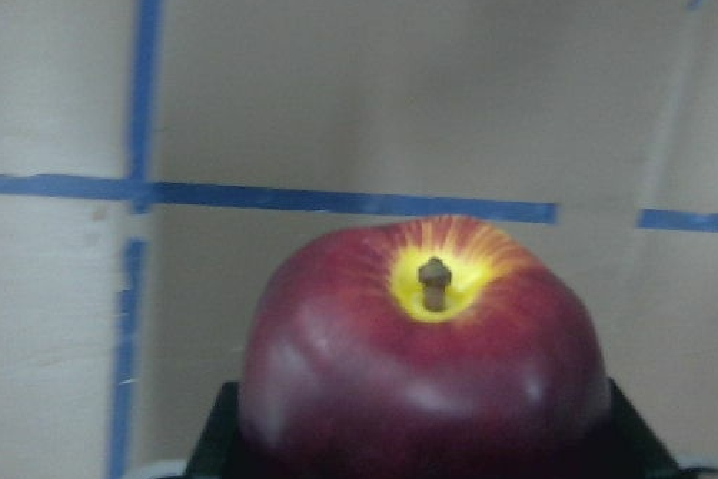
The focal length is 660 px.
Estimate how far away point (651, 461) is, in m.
0.12
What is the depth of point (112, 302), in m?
0.30
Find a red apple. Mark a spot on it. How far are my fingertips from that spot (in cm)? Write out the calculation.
Where the fingertips would meet: at (414, 406), depth: about 16.0 cm
Red apple: at (389, 395), depth: about 12.9 cm
Forward = object depth - fingertip depth = 12.9 - 16.0 = -3.1 cm
Right of the fingertips: about -0.7 cm
Down from the fingertips: about -1.3 cm
Straight-line distance = sqrt(forward^2 + right^2 + down^2) = sqrt((-3.1)^2 + (-0.7)^2 + (-1.3)^2) = 3.4 cm
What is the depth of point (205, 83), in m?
0.28
